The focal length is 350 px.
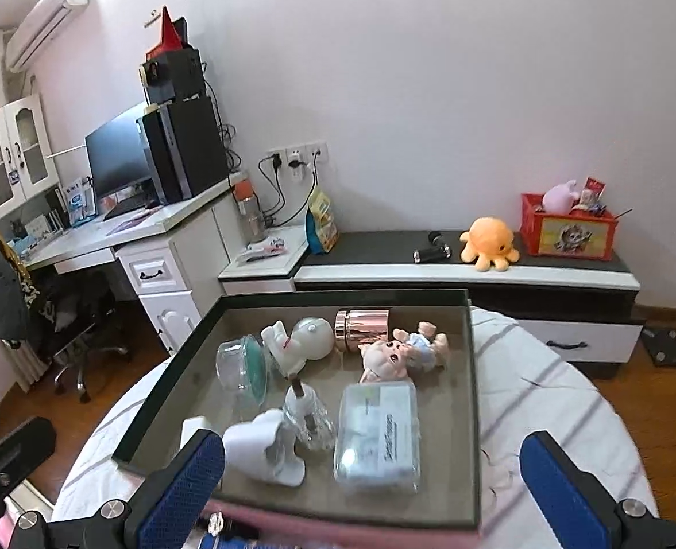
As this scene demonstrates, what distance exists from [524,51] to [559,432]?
1245 millimetres

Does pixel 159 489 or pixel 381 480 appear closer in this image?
pixel 159 489

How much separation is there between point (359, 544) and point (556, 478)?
0.532 feet

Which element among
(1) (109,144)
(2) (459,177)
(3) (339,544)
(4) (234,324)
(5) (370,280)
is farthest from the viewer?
(1) (109,144)

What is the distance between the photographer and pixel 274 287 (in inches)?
47.94

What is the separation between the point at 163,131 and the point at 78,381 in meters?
1.317

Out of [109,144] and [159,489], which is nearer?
[159,489]

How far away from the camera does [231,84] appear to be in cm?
125.2

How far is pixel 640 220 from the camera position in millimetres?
1045

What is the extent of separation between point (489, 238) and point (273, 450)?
97.0cm

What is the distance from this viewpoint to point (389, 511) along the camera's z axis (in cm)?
20.1

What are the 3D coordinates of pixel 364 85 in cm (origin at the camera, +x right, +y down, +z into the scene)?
(8.1, -69.3, 115.2)

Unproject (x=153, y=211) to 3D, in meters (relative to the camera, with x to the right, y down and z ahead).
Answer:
(-0.694, -0.259, 1.199)

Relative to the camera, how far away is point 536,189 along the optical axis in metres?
1.157

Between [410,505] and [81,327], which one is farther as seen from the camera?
[81,327]

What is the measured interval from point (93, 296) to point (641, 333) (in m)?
2.630

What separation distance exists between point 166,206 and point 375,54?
0.926m

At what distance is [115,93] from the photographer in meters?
1.362

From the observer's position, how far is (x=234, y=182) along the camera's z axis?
136.1cm

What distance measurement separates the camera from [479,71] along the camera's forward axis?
101.8cm

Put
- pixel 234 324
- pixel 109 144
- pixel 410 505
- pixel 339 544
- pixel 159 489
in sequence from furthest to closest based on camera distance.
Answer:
pixel 109 144 → pixel 234 324 → pixel 410 505 → pixel 339 544 → pixel 159 489

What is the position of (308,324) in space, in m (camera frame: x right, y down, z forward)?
(-0.028, 0.048, 0.336)

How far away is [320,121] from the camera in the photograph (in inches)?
49.67
